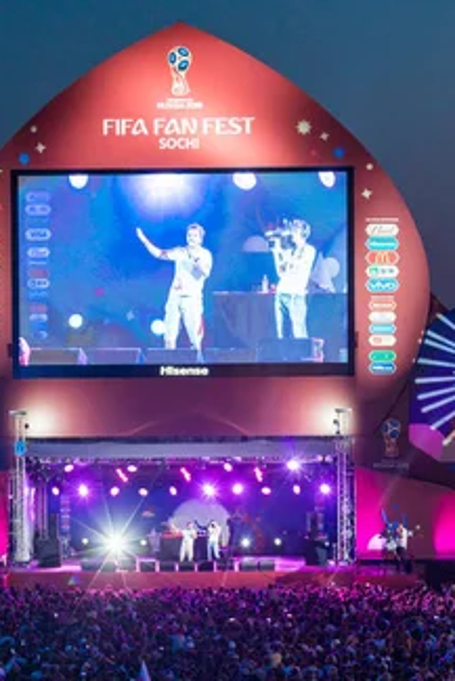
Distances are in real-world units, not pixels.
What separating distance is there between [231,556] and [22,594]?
15513 millimetres

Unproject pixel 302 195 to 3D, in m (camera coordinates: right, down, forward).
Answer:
(2.36, -4.51, 48.23)

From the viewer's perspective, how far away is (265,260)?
1874 inches

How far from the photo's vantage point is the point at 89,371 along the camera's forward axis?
47.9 metres

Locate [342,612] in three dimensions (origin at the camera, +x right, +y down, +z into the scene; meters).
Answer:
(2.13, 5.03, 28.05)

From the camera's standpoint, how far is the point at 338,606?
2888 centimetres

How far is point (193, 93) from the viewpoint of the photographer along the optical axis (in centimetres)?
4912

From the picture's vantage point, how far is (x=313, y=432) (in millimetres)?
48331

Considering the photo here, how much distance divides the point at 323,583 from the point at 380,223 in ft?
41.7

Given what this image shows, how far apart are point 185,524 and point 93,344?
660 cm

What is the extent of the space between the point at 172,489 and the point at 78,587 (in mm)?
10710

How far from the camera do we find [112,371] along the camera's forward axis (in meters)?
47.8

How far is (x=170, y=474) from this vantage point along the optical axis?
51427 mm

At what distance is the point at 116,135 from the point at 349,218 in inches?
309

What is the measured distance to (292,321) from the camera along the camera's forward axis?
4774cm

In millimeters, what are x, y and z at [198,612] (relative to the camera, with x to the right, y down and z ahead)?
(-538, 5002, 27892)

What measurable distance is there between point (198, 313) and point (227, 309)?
919 mm

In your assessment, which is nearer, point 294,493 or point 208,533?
point 208,533

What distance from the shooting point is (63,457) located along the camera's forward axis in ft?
155
